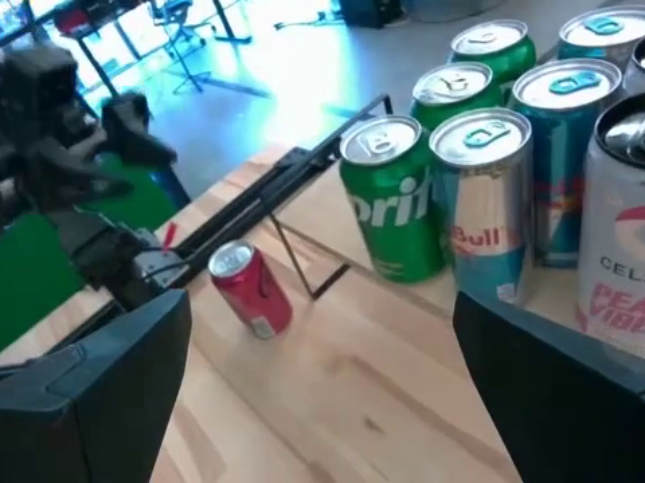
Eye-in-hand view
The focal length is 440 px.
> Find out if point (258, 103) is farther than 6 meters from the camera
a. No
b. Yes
a
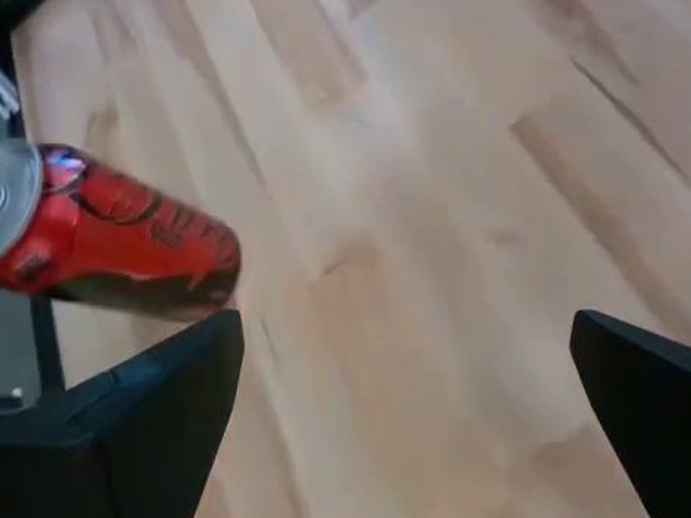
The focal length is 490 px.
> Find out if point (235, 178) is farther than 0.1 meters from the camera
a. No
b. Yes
b
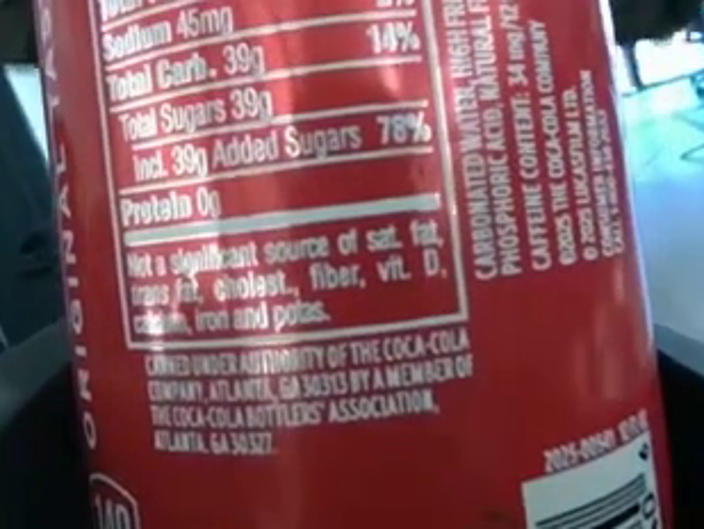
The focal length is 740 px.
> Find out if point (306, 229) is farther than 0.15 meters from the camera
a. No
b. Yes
a
